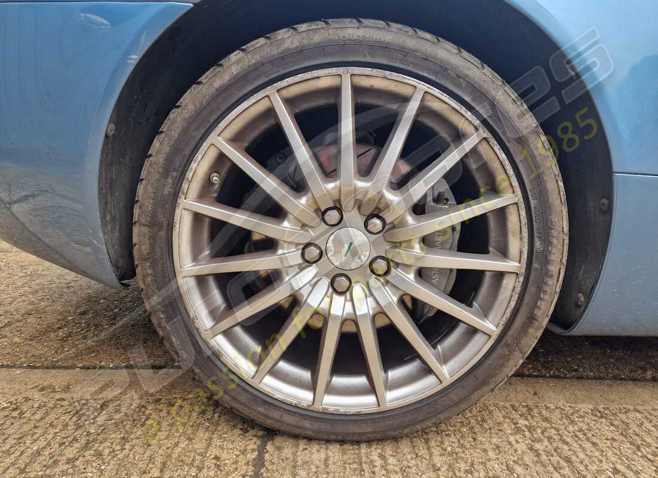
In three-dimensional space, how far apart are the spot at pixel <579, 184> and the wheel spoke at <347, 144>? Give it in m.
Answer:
0.373 m
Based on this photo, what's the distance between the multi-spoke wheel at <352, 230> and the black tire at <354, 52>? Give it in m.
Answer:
0.266 m
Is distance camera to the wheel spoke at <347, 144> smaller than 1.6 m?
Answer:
yes
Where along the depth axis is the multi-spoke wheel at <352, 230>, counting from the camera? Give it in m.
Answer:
0.943 m
